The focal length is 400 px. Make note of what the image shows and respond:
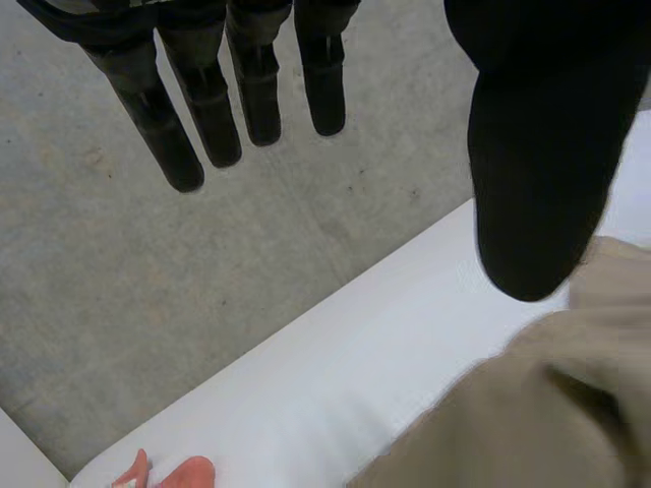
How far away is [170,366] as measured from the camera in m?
0.68

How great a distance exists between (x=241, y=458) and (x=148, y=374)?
31.9cm

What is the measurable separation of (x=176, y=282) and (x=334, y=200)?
0.31 metres

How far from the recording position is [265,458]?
1.351 ft

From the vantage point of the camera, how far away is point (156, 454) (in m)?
0.55

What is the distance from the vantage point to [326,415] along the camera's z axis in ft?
1.39

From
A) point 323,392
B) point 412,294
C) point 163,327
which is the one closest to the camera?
point 323,392

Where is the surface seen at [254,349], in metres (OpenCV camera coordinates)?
(-0.129, 0.183, 0.717)

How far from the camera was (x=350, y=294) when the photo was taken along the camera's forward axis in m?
0.71

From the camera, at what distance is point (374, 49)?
747mm

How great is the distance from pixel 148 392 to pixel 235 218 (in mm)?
334

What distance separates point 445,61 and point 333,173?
1.078 feet

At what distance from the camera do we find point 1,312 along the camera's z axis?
0.60m

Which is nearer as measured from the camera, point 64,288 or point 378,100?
point 64,288

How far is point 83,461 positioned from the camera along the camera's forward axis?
25.64 inches

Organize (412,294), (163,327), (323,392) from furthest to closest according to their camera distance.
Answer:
(163,327), (412,294), (323,392)

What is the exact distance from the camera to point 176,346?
0.68 metres

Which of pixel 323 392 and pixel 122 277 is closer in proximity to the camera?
pixel 323 392

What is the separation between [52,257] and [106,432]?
0.30 m

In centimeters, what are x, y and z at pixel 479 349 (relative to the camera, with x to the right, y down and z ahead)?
(15.0, 10.0, 38.9)

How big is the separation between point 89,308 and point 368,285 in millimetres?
460

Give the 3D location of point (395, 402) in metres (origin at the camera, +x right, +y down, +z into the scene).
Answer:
(0.066, 0.150, 0.385)

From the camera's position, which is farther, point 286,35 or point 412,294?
point 286,35
